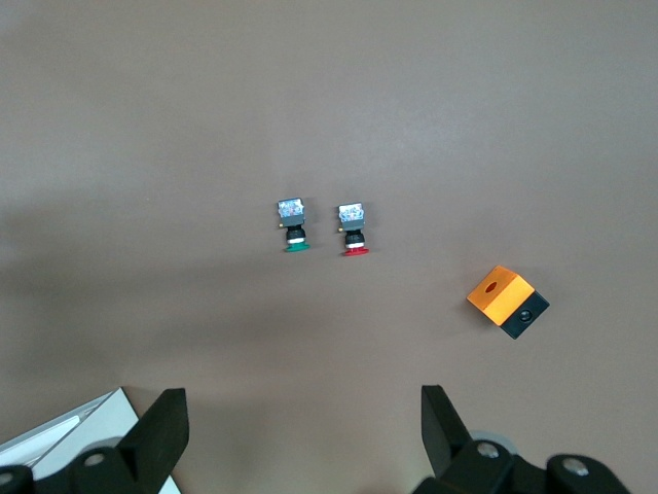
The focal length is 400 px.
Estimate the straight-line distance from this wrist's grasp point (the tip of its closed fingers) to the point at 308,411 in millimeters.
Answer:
551

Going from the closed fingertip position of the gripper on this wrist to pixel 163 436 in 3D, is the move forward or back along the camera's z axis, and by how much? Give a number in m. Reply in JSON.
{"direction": "back", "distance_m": 0.036}

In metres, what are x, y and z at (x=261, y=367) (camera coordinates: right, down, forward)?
(-0.116, 0.198, 0.660)

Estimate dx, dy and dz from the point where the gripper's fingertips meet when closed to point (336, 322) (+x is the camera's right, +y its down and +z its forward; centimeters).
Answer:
(1.9, 6.0, 48.1)

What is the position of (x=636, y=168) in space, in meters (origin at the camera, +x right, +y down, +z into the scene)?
(0.463, -0.122, 0.597)

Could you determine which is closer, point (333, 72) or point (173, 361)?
point (333, 72)

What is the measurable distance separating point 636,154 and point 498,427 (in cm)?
48.5

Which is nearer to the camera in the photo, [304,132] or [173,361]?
[304,132]

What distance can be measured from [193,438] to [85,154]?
499mm

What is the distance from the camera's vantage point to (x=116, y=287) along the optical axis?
2.107ft

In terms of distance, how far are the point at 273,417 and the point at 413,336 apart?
0.899 feet

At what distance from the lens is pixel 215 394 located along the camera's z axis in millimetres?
668

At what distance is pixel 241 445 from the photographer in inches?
26.87

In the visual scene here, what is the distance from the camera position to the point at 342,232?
0.622m

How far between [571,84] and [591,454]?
1.992 feet

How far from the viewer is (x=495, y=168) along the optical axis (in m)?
0.602

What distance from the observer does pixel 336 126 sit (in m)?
0.597

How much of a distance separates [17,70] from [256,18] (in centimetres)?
36.8

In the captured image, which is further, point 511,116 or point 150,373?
point 150,373

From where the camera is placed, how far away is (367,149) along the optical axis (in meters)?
0.602

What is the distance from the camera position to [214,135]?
602mm

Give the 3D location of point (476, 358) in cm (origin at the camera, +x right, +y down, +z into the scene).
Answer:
(23.8, 18.1, 65.1)

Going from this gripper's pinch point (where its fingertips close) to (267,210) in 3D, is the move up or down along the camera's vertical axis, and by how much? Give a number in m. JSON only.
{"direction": "up", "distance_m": 0.119}

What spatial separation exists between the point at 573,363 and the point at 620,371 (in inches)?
3.12

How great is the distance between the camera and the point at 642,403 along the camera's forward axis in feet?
2.157
